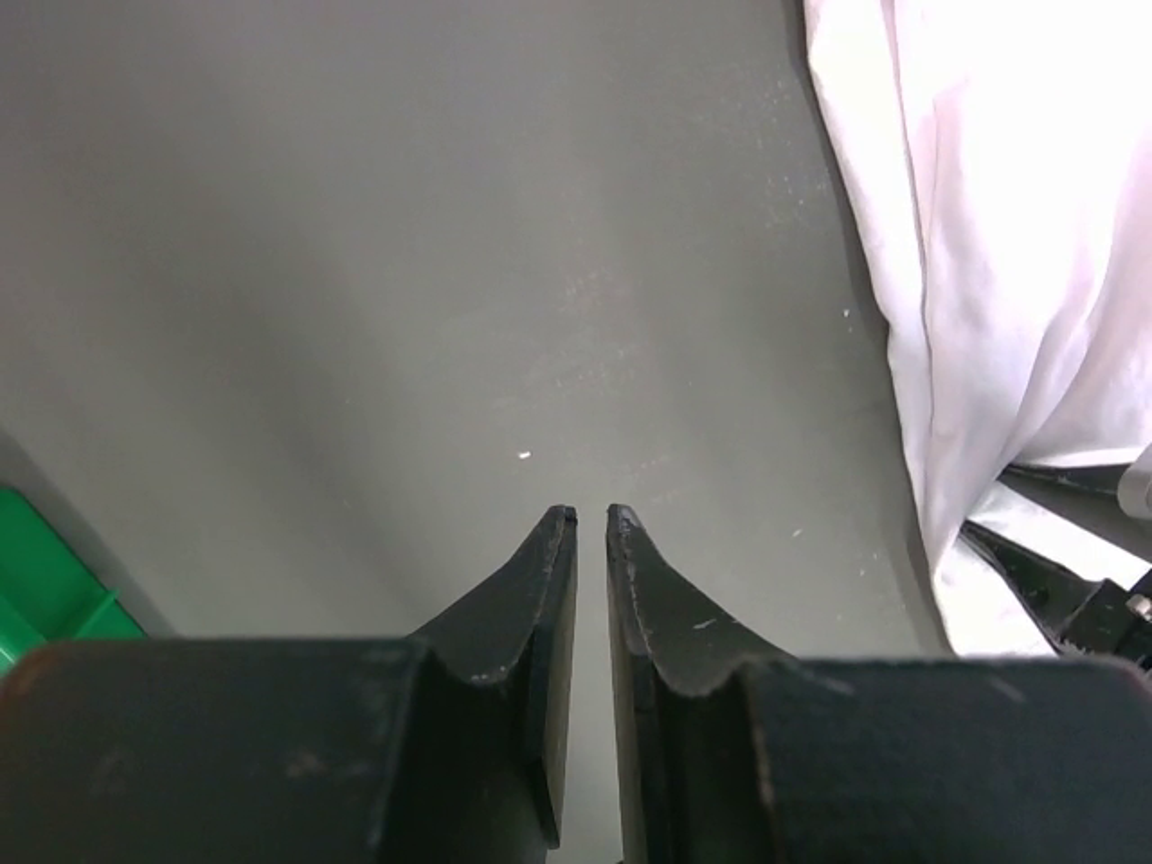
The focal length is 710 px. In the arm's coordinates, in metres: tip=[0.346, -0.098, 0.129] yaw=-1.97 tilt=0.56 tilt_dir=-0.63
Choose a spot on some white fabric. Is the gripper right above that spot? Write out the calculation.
White fabric: at (990, 125)
Where the gripper would land: (550, 387)
Error right in the picture ≈ 0.143 m
Error up in the picture ≈ 0.085 m
Picture right, in the arm's axes = (cos(yaw), sin(yaw)) = (cos(-1.97), sin(-1.97)) = (-0.389, -0.921)
Picture up, in the arm's axes = (-sin(yaw), cos(yaw)) = (0.921, -0.389)
Move = error right × picture right + error up × picture up = 0.143 × (-0.389, -0.921) + 0.085 × (0.921, -0.389) = (0.023, -0.165) m
Goal = tip + move = (0.346, -0.098) + (0.023, -0.165) = (0.369, -0.263) m
Length of the move = √(0.023² + (-0.165)²) = 0.167 m
Lined up (within 0.02 m)? 0.167 ≥ 0.02, so no
